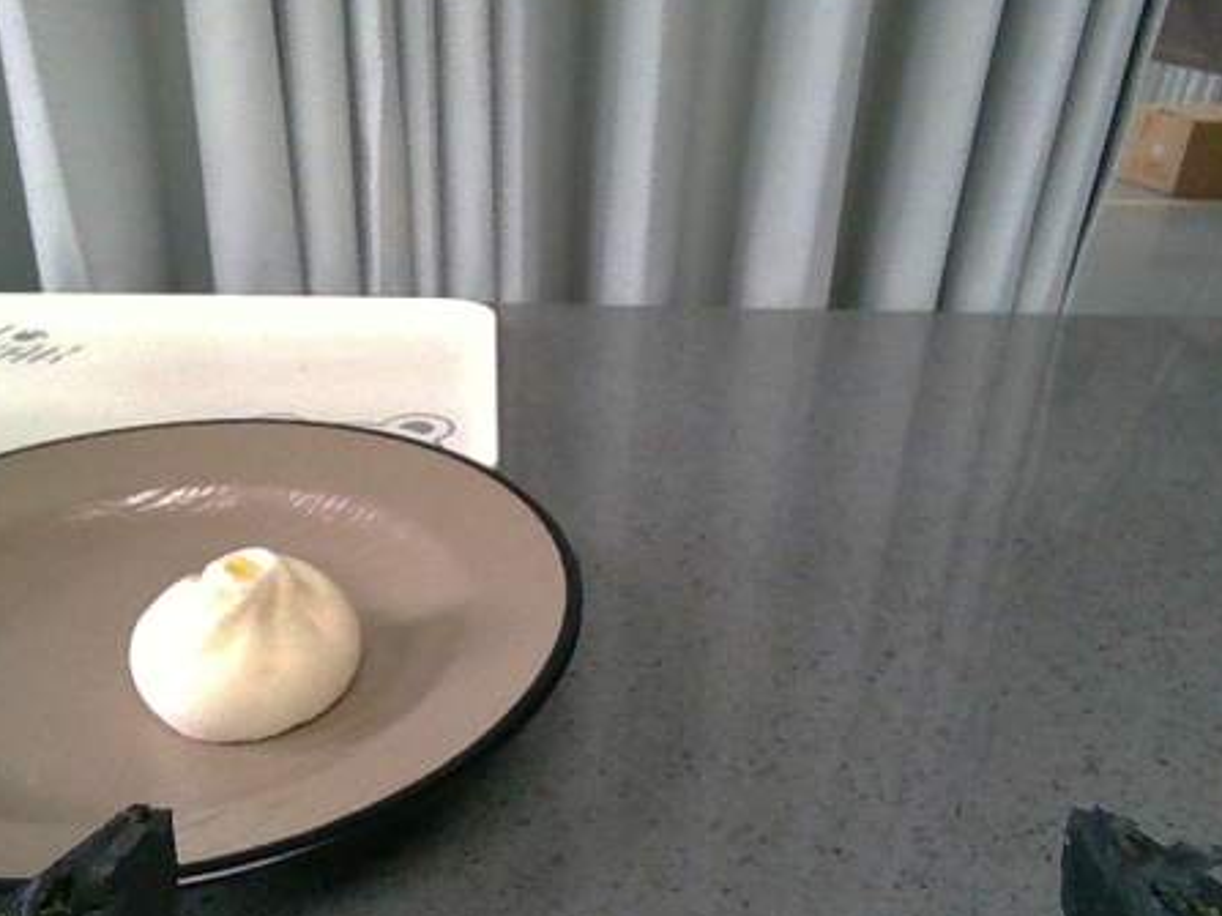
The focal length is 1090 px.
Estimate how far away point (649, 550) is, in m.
0.424
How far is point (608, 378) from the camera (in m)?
0.595
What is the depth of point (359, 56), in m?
0.628
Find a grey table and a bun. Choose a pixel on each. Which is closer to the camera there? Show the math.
Grey table: at (947, 750), depth ≈ 31.7 cm
Bun: at (241, 643), depth ≈ 26.2 cm
Compare the depths: 26.2 < 31.7
Closer to the camera: bun
